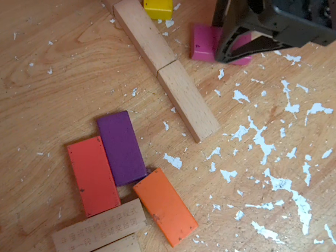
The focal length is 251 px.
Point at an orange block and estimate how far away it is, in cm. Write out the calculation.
Location: (165, 207)
Edges: (146, 177), (186, 237)
Apparent size = sqrt((186 - 146)^2 + (237 - 177)^2) = 72 px
Real size: about 6.0 cm
Depth = focal length * real size / apparent size = 251 * 6.0 / 72 = 20.9 cm
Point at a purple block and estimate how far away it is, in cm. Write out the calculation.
Location: (122, 146)
Edges: (110, 114), (133, 183)
Apparent size = sqrt((133 - 110)^2 + (183 - 114)^2) = 73 px
Real size: about 6.2 cm
Depth = focal length * real size / apparent size = 251 * 6.2 / 73 = 21.3 cm
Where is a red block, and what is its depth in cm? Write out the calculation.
Location: (92, 176)
Edges: (82, 140), (103, 211)
Apparent size = sqrt((103 - 82)^2 + (211 - 140)^2) = 74 px
Real size: about 6.0 cm
Depth = focal length * real size / apparent size = 251 * 6.0 / 74 = 20.4 cm
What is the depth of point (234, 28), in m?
0.195
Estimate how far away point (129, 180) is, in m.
0.220
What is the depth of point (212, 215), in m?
0.240
